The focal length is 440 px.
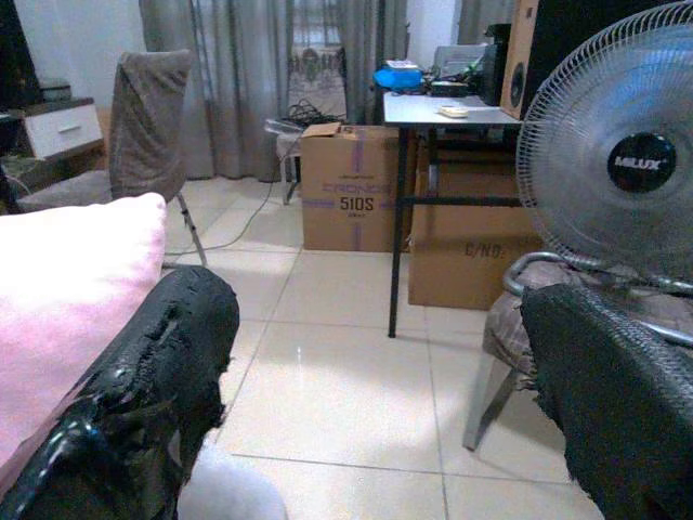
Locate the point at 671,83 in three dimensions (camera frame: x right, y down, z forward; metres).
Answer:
(0.525, -0.279, 0.707)

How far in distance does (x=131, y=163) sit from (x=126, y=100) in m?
0.201

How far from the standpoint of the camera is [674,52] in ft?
2.320

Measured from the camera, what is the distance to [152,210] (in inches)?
13.67

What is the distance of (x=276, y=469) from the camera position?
1015 millimetres

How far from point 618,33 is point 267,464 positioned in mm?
1128

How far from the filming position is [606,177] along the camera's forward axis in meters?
0.750

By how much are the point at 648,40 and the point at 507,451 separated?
89.4 cm

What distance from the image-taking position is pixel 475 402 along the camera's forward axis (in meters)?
0.989

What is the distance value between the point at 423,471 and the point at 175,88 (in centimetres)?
132.9

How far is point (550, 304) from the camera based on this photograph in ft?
0.295

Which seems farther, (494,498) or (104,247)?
(494,498)

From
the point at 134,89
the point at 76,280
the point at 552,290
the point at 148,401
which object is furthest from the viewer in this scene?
the point at 134,89

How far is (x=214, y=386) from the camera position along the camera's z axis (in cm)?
8.4

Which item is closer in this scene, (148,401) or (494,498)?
(148,401)

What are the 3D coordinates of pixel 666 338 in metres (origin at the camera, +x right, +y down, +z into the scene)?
(0.549, 0.140, 0.753)

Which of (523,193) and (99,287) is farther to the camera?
(523,193)

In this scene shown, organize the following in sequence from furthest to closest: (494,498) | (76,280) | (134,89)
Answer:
(134,89), (494,498), (76,280)

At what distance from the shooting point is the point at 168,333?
72 mm

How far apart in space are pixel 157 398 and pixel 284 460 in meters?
1.080

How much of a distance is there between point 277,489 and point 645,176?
3.088 ft

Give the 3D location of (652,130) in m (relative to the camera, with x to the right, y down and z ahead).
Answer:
(0.497, -0.206, 0.710)

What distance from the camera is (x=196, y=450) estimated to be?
78mm
